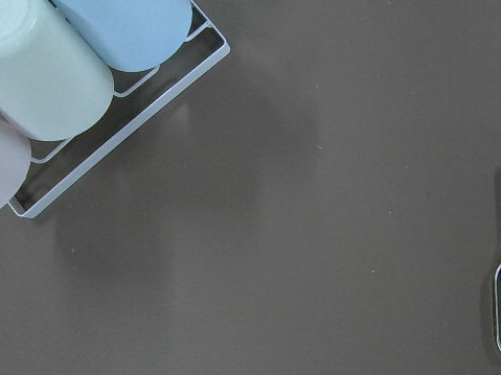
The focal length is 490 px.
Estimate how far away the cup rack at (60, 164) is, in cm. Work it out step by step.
Real span ≈ 23.0 cm
Edges: (9, 203), (213, 23)
Span in the image = √((213 - 9)² + (203 - 23)²) = 272 px
Depth = focal length · real span / span in the image = 490 · 23.0 / 272 = 41.4 cm
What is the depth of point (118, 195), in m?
0.409
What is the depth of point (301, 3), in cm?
41.9
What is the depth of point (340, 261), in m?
0.387
